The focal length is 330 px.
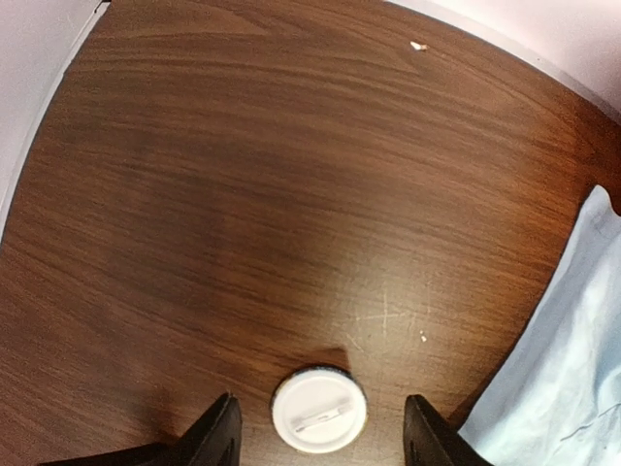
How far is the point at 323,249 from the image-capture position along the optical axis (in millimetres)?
141

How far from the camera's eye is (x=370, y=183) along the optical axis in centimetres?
14.6

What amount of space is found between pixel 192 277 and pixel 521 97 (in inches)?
8.31

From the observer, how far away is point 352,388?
131 millimetres

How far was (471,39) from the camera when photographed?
165 millimetres

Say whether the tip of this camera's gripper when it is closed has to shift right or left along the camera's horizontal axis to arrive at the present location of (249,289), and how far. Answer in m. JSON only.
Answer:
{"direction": "left", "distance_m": 0.030}

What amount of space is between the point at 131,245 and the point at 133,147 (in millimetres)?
49

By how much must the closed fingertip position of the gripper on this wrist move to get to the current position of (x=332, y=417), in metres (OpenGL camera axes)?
(0.005, -0.024, -0.037)

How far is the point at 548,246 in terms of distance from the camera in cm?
15.2

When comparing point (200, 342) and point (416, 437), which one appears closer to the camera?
point (416, 437)

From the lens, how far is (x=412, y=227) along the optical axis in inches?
5.73

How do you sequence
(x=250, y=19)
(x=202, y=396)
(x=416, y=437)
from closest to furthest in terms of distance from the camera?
(x=416, y=437)
(x=202, y=396)
(x=250, y=19)

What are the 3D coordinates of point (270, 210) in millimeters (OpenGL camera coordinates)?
(-21, 14, -141)

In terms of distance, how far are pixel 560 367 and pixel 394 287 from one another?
93 millimetres

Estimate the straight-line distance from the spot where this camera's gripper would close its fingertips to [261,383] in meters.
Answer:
0.047

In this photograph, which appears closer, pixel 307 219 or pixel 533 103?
pixel 307 219

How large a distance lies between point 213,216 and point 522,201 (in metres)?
0.158

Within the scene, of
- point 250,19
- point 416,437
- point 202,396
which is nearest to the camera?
point 416,437

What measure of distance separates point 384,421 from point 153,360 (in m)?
0.110

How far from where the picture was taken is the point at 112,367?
0.126 metres

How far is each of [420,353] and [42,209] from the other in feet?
0.676

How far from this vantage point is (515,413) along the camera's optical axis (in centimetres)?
11.3

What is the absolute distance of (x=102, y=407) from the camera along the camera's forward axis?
12.2 centimetres

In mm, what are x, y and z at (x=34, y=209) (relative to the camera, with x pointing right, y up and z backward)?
(-154, 18, -129)

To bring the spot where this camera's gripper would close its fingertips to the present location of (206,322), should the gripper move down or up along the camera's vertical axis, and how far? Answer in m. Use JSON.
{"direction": "up", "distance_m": 0.018}

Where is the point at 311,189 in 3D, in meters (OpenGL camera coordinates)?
(-0.003, 0.023, -0.143)

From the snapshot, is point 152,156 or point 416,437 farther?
point 152,156
